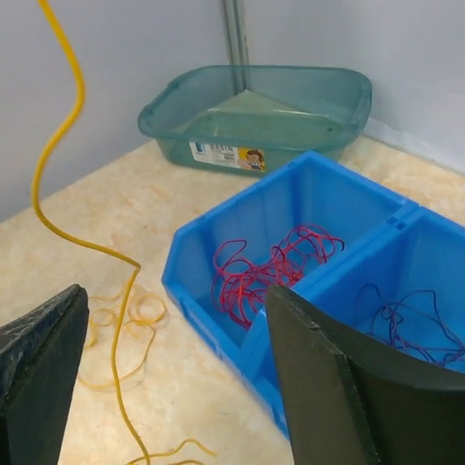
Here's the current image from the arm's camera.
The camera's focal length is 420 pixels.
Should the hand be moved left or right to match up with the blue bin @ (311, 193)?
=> right
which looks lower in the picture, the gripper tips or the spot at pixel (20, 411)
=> the spot at pixel (20, 411)
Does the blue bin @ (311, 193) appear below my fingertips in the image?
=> no
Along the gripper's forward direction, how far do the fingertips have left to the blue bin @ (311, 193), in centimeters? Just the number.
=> 30.3
